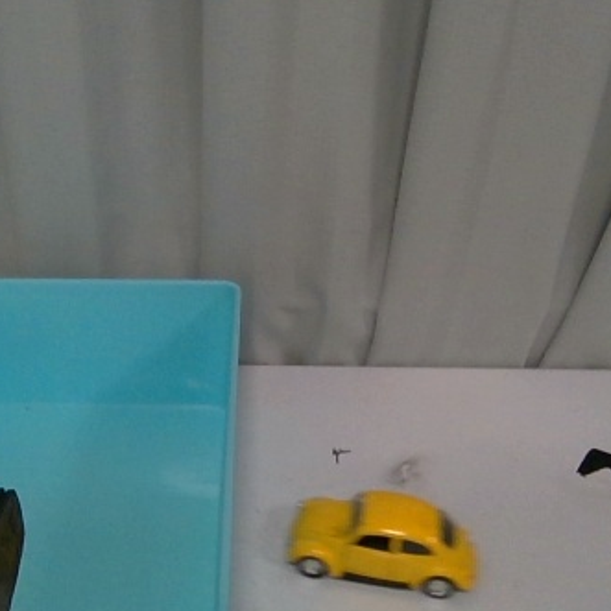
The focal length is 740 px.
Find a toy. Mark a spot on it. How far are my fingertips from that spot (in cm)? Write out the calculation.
Where the fingertips would meet: pixel (304, 494), depth ≈ 10.2 cm
Toy: pixel (394, 539), depth ≈ 40.7 cm
Ahead = object depth - fingertip depth = 40.7 - 10.2 = 30.5 cm
Right of the fingertips ≈ 7.7 cm
Down from the fingertips ≈ 8.9 cm
Total distance = sqrt(ahead^2 + right^2 + down^2) = sqrt(30.5^2 + 7.7^2 + 8.9^2) = 32.7 cm
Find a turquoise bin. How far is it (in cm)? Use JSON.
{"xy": [78, 394], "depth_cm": 54.7}
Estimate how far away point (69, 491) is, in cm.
47.4
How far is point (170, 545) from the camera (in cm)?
43.3
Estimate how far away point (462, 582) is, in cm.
39.9
